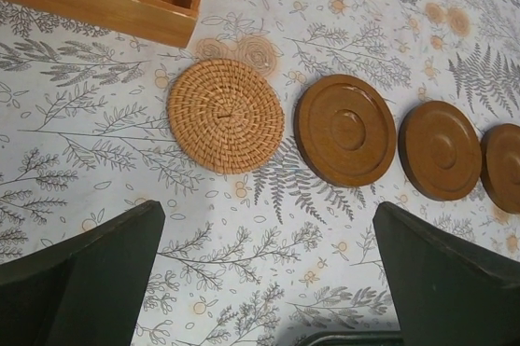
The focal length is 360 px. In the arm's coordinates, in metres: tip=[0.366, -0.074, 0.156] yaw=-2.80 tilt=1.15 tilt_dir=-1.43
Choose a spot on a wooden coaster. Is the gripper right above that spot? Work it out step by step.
Wooden coaster: at (345, 137)
Going straight down, the gripper lands at: (193, 227)
Error right in the image ≈ 0.137 m
Error up in the image ≈ 0.087 m
Image right, in the arm's axes = (cos(yaw), sin(yaw)) = (cos(-2.80), sin(-2.80)) = (-0.942, -0.335)
Image up, in the arm's axes = (-sin(yaw), cos(yaw)) = (0.335, -0.942)
Move = error right × image right + error up × image up = 0.137 × (-0.942, -0.335) + 0.087 × (0.335, -0.942) = (-0.100, -0.128) m
New position = tip + move = (0.366, -0.074) + (-0.100, -0.128) = (0.266, -0.202) m
Distance to move = √((-0.100)² + (-0.128)²) = 0.162 m
Lined up (within 0.02 m)? 0.162 ≥ 0.02, so no
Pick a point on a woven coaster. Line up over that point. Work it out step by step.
Woven coaster: at (223, 107)
Going straight down, the gripper lands at: (193, 227)
Error right in the image ≈ 0.018 m
Error up in the image ≈ 0.098 m
Image right, in the arm's axes = (cos(yaw), sin(yaw)) = (cos(-2.80), sin(-2.80)) = (-0.942, -0.335)
Image up, in the arm's axes = (-sin(yaw), cos(yaw)) = (0.335, -0.942)
Move = error right × image right + error up × image up = 0.018 × (-0.942, -0.335) + 0.098 × (0.335, -0.942) = (0.016, -0.098) m
New position = tip + move = (0.366, -0.074) + (0.016, -0.098) = (0.382, -0.172) m
Distance to move = √(0.016² + (-0.098)²) = 0.099 m
Lined up before moving (within 0.02 m)? 0.099 ≥ 0.02, so no
